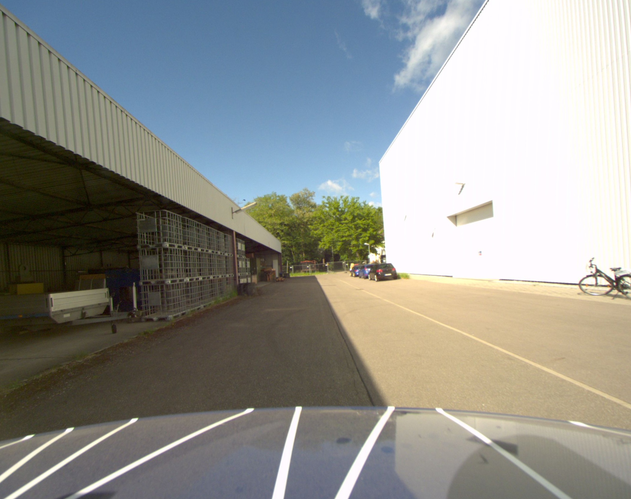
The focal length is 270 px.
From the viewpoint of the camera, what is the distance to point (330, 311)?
10080 millimetres

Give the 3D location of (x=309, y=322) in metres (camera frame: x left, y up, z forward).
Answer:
(0.20, -2.22, 8.21)

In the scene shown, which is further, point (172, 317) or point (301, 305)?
point (301, 305)

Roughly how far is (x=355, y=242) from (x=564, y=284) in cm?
3885

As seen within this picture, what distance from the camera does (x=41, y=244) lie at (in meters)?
18.0

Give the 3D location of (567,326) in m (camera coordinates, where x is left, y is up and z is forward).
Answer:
(-5.52, -1.71, 6.28)

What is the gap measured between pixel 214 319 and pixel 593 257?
13.4m

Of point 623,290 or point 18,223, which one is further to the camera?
point 18,223

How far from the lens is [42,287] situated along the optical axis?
1476 cm

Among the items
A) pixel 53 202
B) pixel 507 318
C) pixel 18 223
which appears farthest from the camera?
pixel 18 223

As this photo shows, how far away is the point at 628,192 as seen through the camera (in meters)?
9.17

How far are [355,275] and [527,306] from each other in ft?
80.9

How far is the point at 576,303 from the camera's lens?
8.55 meters

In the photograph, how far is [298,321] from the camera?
27.7 ft

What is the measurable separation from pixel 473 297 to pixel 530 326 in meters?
4.95

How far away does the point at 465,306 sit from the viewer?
9.65 metres

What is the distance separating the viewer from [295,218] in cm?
5273

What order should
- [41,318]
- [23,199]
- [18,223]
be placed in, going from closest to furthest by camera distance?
[41,318]
[23,199]
[18,223]

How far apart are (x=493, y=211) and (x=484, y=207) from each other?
80 centimetres

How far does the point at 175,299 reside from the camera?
8.86m

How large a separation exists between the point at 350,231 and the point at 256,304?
4108 centimetres

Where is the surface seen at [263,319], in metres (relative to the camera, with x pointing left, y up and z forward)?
(1.76, -2.33, 8.84)
